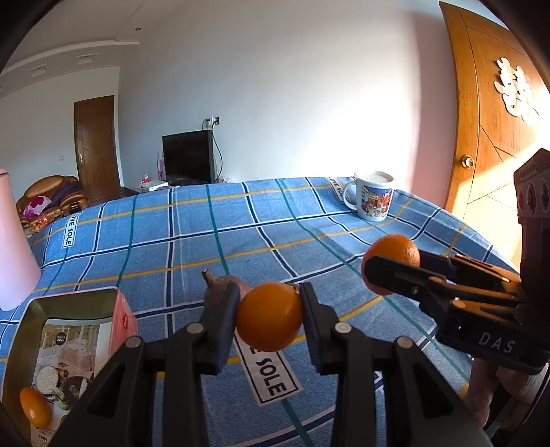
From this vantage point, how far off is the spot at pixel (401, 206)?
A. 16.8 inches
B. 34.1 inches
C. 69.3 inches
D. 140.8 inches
A
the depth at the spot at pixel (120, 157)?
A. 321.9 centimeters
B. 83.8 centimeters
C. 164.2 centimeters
A
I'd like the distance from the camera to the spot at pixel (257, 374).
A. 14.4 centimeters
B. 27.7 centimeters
A
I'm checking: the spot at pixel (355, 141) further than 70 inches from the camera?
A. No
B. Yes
A
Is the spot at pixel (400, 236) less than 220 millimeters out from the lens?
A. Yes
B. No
A
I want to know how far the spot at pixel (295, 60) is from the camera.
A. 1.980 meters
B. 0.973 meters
B
